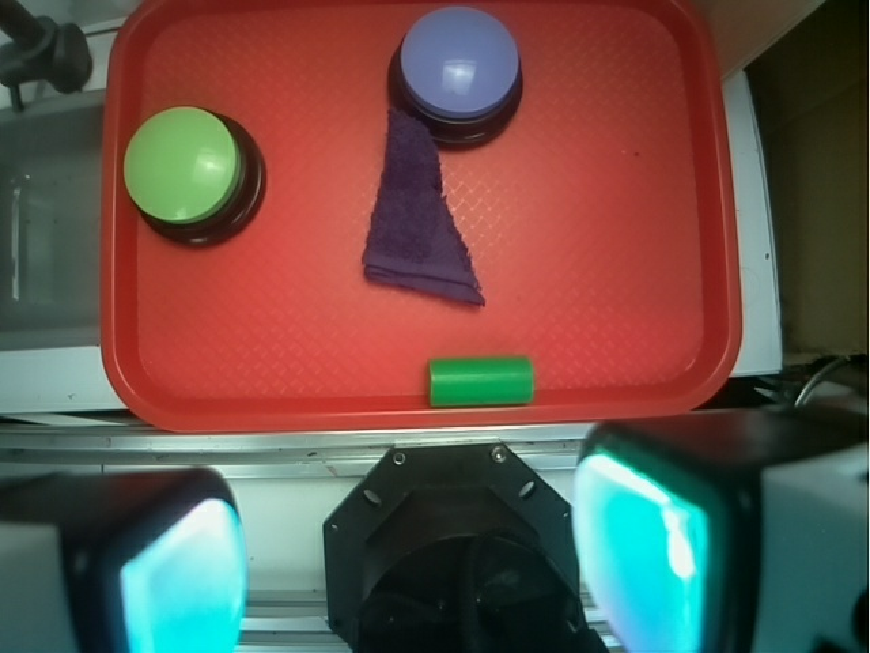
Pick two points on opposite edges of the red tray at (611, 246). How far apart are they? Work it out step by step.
True size ≈ 40.3 cm
Opposite edges: (102, 216), (734, 216)
Size in the image = 734 − 102 = 632 px
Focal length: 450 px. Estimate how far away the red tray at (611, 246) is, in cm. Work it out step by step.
Distance from the camera = focal length × true size / size in the image = 450 × 40.3 / 632 = 28.7 cm
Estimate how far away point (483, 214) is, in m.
0.286
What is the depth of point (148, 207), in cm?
25.2
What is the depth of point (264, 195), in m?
0.281
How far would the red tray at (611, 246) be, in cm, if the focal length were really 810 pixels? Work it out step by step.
Distance from the camera = focal length × true size / size in the image = 810 × 40.3 / 632 = 51.7 cm
